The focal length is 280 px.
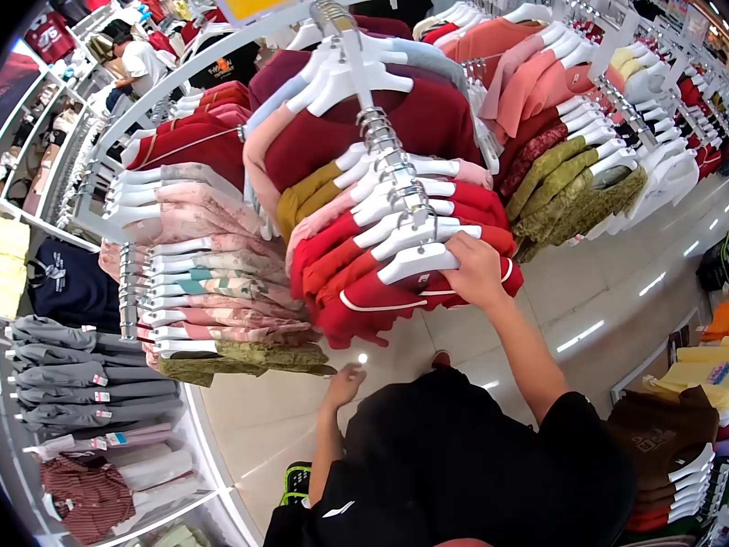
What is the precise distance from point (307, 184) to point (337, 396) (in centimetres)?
42.9

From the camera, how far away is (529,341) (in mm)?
382

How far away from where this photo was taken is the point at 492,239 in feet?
1.59

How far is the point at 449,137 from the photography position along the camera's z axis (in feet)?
1.66

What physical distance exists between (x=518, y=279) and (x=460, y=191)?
0.20 metres

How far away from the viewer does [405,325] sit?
4.851 feet

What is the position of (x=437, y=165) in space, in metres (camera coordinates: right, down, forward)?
(0.137, -0.209, 0.502)

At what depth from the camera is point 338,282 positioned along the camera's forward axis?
1.646 feet

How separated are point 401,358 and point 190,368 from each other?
1146 millimetres

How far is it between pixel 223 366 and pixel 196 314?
1.203 feet

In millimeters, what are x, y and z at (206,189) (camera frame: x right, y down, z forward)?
(-320, -167, 487)

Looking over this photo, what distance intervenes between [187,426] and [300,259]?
6.535ft

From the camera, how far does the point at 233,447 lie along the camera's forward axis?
1.72 meters

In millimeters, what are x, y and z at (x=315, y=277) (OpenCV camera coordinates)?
(-86, 6, 497)

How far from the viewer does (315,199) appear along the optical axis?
54.1 centimetres

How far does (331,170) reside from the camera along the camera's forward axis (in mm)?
508

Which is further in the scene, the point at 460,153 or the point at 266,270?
the point at 266,270

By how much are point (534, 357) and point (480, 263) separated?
0.18 meters

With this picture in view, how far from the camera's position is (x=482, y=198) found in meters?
0.53
